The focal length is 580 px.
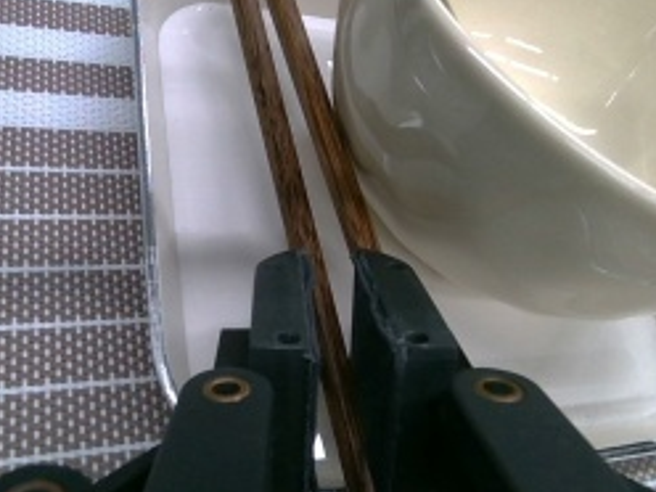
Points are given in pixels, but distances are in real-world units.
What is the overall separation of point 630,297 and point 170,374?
8.6cm

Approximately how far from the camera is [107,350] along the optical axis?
0.110m

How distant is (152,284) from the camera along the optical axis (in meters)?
0.118

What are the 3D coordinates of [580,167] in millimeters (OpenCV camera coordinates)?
(35, -11, 84)

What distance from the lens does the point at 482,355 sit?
0.142 m

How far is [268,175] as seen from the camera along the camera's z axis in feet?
0.483

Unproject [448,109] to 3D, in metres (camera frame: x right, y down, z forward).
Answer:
(0.018, -0.021, 0.093)

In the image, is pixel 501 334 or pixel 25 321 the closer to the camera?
pixel 25 321

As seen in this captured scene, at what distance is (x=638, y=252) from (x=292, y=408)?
59 millimetres

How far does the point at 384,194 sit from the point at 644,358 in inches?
3.98

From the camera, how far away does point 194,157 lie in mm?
141

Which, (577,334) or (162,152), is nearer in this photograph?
(162,152)

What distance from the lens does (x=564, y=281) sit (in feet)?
0.352

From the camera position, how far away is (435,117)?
0.314ft

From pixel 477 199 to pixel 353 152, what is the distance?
0.025 metres

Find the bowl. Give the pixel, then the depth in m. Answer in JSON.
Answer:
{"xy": [583, 120], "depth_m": 0.179}

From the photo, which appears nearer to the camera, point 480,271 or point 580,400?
point 480,271

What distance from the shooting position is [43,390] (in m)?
0.101

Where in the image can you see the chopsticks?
(292, 199)
